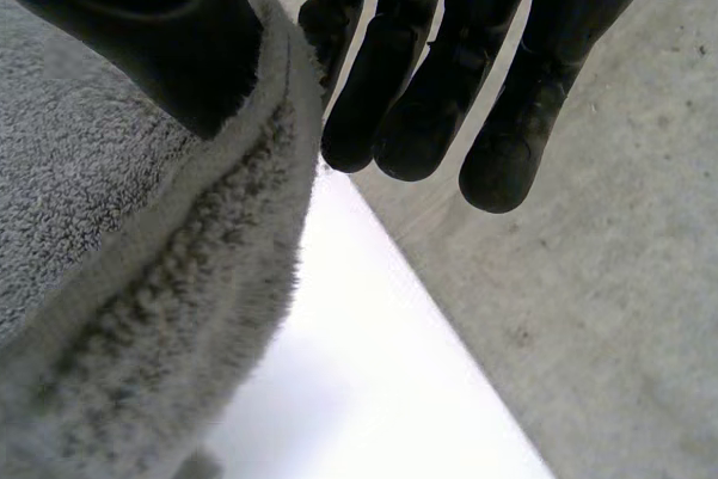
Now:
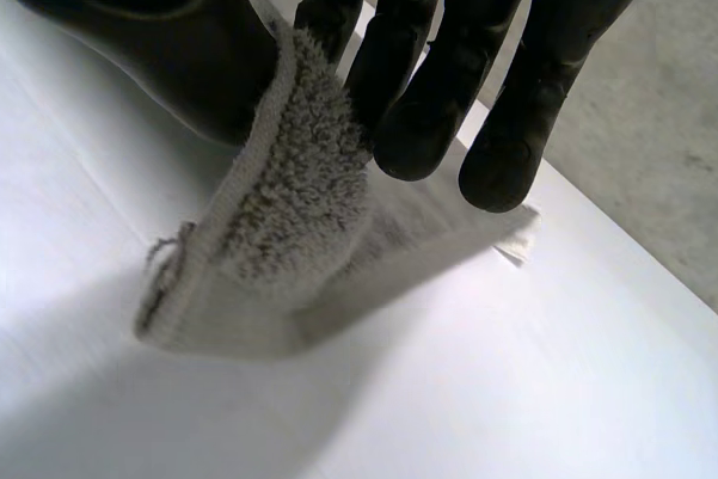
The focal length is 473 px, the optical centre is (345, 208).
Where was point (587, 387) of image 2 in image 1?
out of view
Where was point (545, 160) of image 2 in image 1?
[520, 428]
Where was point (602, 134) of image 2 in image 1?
[579, 422]
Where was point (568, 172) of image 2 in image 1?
[541, 448]
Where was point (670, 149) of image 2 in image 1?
[647, 464]
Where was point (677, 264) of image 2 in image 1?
out of view
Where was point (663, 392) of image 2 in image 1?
out of view
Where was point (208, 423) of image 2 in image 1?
out of view
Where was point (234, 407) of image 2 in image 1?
out of view
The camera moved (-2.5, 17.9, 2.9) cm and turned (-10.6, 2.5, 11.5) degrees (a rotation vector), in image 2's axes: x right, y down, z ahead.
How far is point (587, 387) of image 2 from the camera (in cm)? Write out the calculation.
Match in image 1: out of view, so can't triangulate
Depth ≈ 35.7 cm
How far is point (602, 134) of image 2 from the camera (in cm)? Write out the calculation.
Match in image 1: (579, 422)
Lens distortion: small
With the camera's turn undone = (579, 422) rotated by (10.6, -2.5, -11.5) degrees = (569, 277)
Shift in y = 277 − 134 = 143 px
Pixels from centre = 277 − 208 = 69 px
Depth = (focal length × move down − pixels from centre × move ahead) / shift = (473 × 17.9 − 69 × 2.9) / 143 = (8466.7 − 200.1) / 143 = 8266.6 / 143 = 57.8 cm
